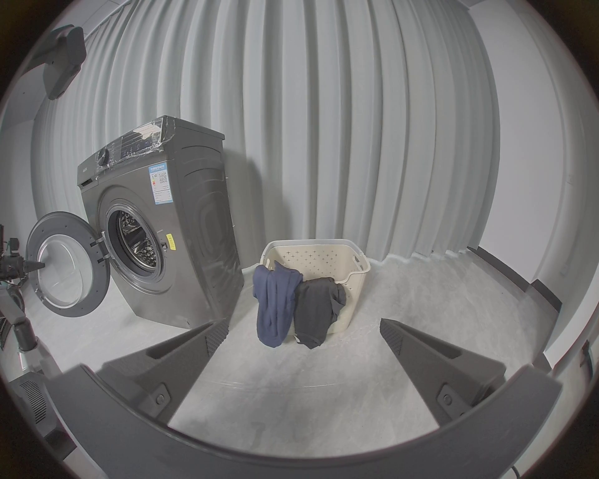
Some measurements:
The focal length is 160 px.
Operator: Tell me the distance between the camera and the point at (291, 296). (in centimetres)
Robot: 45.8
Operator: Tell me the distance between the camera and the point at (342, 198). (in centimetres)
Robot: 93.7
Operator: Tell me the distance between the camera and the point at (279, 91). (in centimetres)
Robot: 69.5
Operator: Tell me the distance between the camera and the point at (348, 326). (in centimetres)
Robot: 67.6
